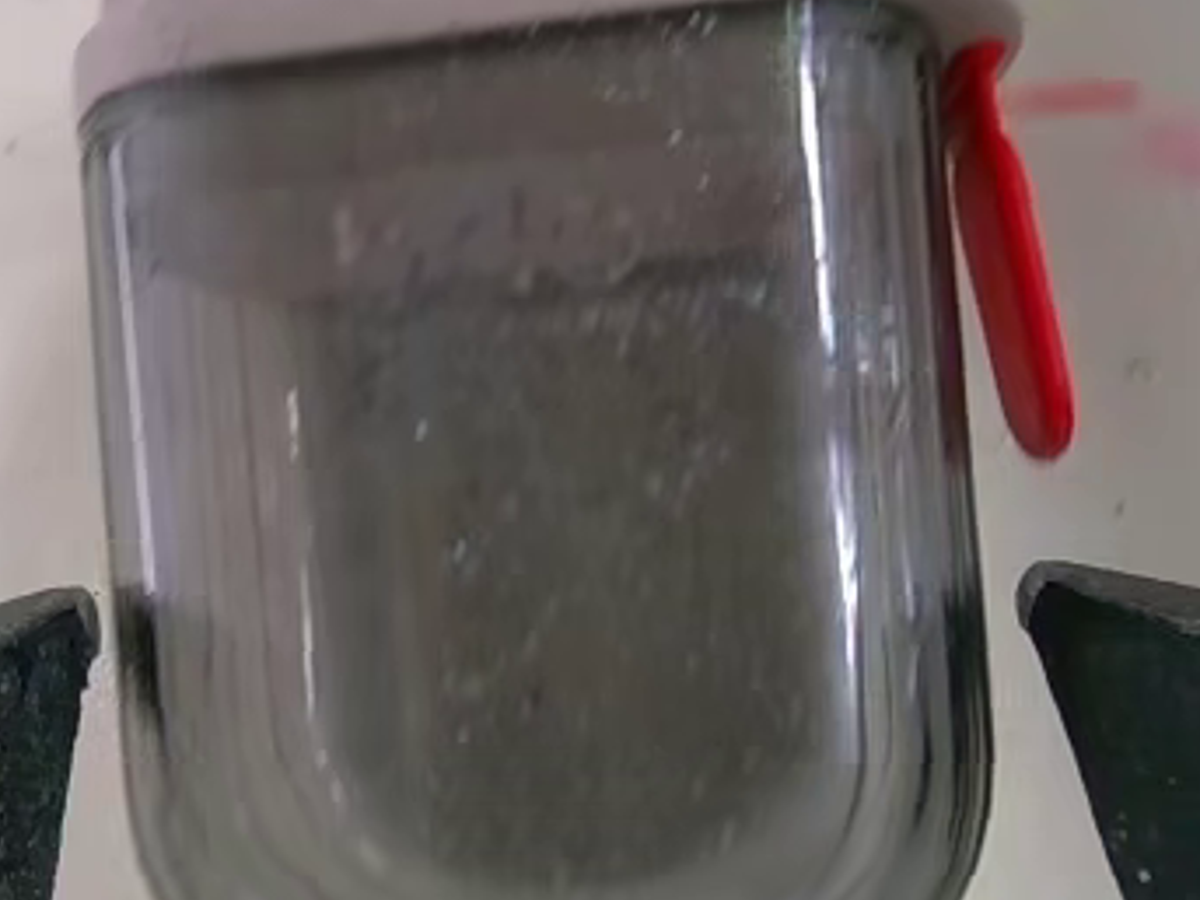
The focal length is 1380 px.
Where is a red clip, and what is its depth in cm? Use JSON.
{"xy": [995, 204], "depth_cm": 11.6}
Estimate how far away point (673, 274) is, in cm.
9.1
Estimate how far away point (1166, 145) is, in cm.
12.5
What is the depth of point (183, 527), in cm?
9.7
